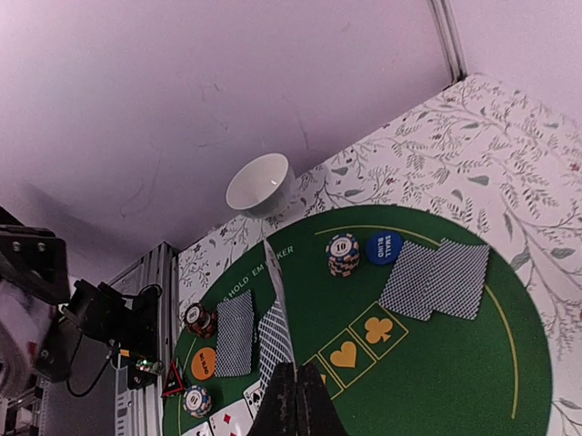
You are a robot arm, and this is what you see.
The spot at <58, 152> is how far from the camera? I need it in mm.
Depth: 454 millimetres.
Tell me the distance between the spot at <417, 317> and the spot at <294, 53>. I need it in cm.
Looks like 43.8 centimetres.
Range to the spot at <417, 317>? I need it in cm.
I'd estimate 29.2 centimetres.
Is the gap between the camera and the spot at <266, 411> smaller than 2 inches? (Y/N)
N
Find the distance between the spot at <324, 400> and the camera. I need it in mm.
69 millimetres.
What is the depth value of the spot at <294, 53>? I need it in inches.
It's about 18.6 inches away.
